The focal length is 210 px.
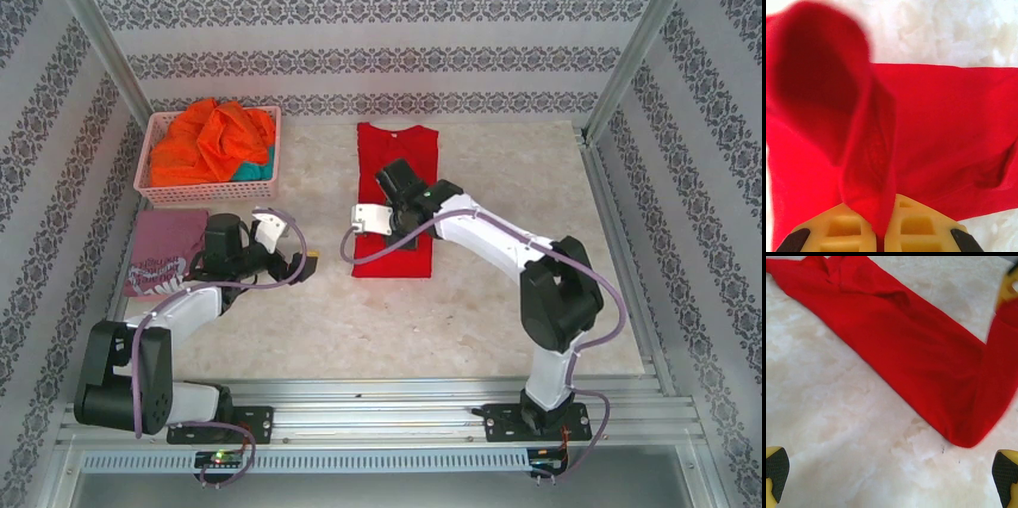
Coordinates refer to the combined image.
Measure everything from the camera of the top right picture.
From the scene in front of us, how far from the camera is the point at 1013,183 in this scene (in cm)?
25.8

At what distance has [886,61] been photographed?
0.200 meters

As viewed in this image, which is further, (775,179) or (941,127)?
(941,127)

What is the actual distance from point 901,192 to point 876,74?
12.1 centimetres

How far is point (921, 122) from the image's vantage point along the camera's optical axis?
0.703ft

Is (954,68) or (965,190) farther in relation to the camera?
(965,190)

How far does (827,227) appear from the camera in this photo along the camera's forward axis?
2.54 inches

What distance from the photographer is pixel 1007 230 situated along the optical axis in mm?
319

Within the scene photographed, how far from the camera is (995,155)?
9.88 inches

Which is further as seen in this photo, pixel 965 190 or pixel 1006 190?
pixel 1006 190

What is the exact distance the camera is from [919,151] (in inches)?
8.59

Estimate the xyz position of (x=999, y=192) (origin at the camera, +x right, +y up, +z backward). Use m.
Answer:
(0.138, -0.086, -0.272)

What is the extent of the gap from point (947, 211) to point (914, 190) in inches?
2.24

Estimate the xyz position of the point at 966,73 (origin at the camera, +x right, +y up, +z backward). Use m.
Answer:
(0.081, 0.057, -0.231)

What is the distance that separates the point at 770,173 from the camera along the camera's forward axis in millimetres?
167

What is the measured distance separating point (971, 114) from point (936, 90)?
0.175 feet

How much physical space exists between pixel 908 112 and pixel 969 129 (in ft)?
0.257
